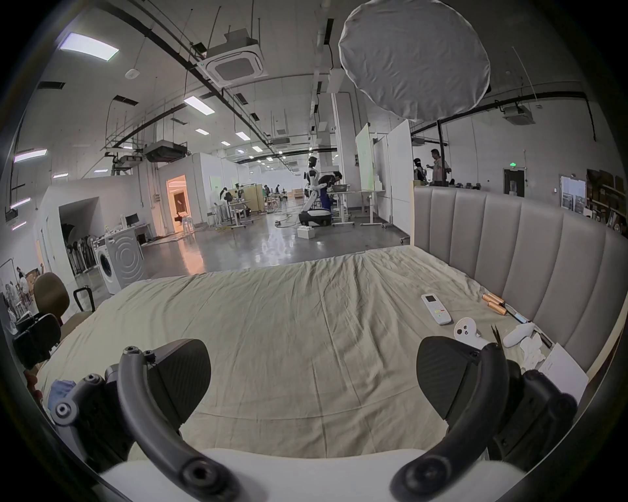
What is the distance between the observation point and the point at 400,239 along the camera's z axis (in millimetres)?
2638

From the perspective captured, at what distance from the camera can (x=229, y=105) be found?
12.004ft

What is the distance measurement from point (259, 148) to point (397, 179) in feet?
19.452

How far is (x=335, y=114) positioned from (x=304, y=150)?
1999 millimetres

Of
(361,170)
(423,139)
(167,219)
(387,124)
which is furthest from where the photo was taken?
(423,139)

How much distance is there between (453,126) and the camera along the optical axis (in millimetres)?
5284

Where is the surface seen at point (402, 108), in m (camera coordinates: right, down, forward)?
(0.519, -0.850, 0.801)

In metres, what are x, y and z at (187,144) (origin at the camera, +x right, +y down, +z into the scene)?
(-4.962, -4.171, 5.330)

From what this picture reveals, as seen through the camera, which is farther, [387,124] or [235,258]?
[387,124]

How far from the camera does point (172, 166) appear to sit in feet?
17.576

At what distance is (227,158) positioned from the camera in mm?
6445

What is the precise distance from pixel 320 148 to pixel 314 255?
19.058 ft

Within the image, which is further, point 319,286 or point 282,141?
point 282,141

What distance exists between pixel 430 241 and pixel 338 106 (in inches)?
235.90

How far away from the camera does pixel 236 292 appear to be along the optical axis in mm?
724

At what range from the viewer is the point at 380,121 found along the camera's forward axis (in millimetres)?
5188

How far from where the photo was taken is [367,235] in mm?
3020

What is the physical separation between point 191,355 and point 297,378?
359mm

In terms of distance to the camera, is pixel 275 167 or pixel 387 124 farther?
pixel 275 167

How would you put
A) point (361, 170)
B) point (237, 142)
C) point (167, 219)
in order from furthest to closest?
point (237, 142) > point (167, 219) > point (361, 170)

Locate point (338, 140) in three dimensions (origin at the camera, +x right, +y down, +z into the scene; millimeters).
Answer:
(753, -3502, 5151)

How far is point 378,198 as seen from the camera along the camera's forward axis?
3908mm

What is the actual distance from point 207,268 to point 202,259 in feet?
1.986
